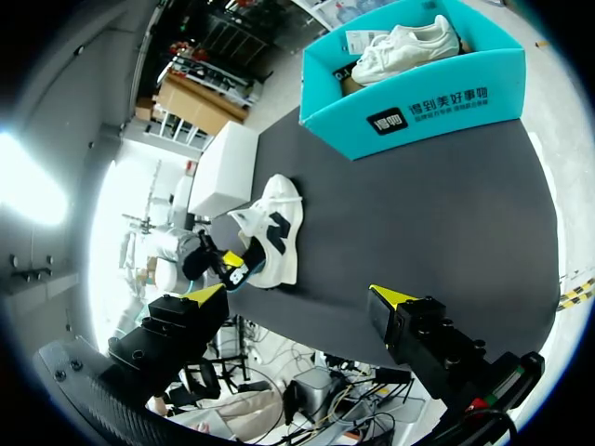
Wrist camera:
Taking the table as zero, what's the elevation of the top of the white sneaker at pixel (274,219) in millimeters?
134 millimeters
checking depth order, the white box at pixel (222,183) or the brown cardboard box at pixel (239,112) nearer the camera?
the white box
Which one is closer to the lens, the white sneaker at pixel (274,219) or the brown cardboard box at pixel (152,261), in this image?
the white sneaker
